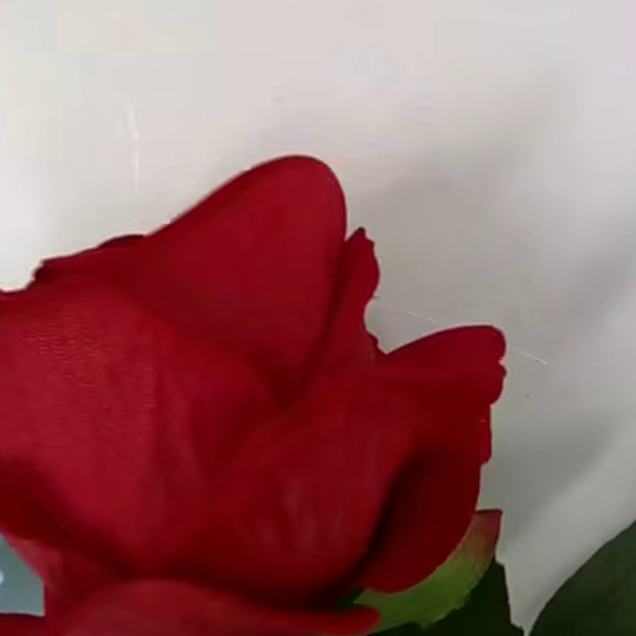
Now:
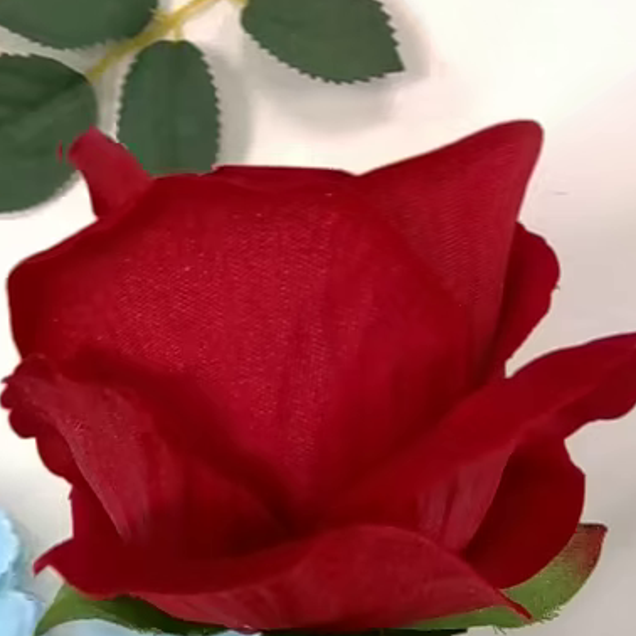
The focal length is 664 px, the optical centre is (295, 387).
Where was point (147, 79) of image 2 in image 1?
out of view
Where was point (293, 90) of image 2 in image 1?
out of view
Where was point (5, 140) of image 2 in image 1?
out of view
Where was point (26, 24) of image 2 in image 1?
out of view
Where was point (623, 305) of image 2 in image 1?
out of view
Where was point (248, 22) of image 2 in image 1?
out of view
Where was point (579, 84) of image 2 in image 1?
out of view
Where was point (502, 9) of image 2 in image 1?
out of view
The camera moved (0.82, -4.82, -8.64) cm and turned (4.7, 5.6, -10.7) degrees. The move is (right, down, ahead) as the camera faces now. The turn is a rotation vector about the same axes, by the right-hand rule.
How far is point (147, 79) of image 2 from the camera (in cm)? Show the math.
Same point in image 1: out of view, so can't triangulate
Estimated depth ~ 18.5 cm
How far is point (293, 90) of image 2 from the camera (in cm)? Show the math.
Same point in image 1: out of view, so can't triangulate
Estimated depth ~ 18.5 cm
